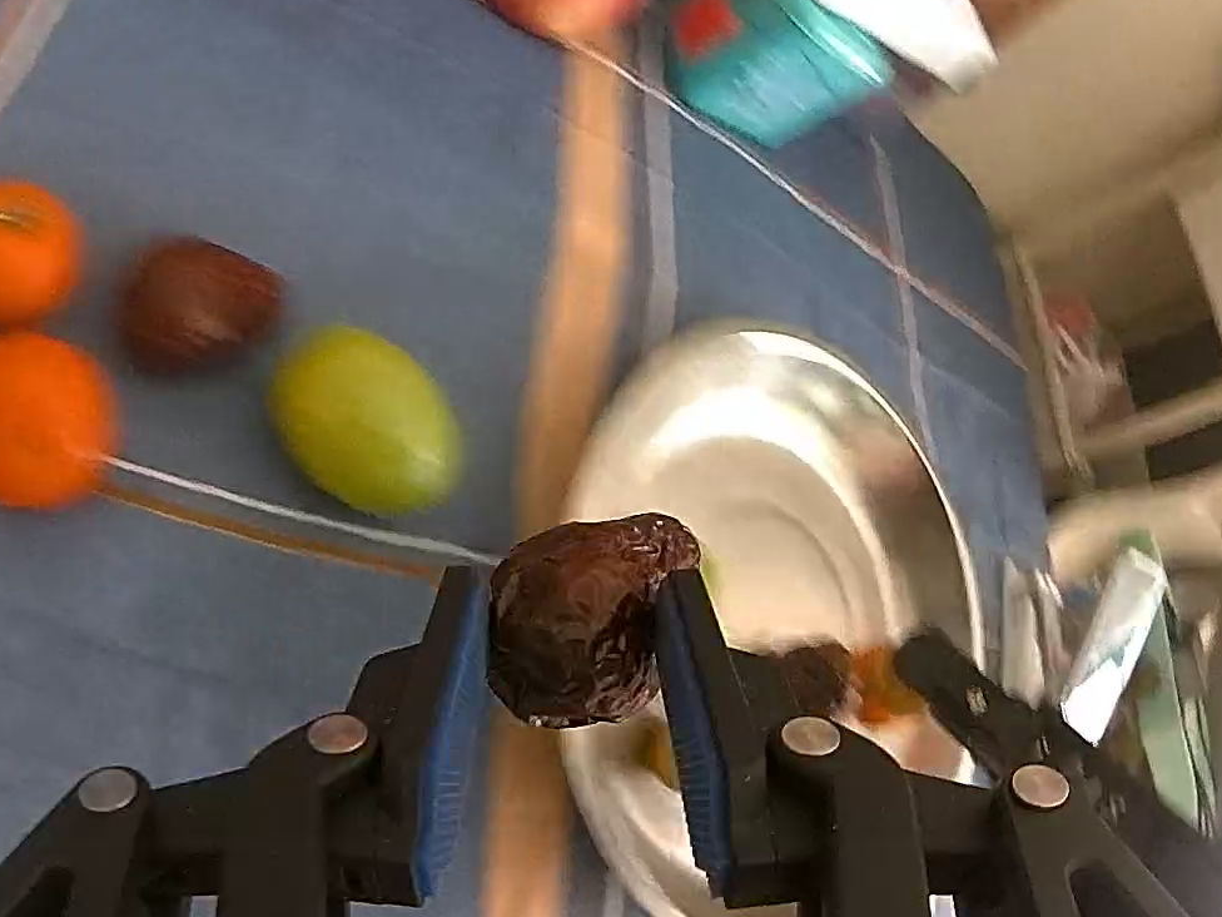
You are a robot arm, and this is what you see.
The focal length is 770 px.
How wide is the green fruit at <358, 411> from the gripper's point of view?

5.1 centimeters

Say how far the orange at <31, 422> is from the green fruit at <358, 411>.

7.5 centimeters

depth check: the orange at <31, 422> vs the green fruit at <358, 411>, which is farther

The green fruit

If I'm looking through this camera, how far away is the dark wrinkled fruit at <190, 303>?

16.3 centimeters

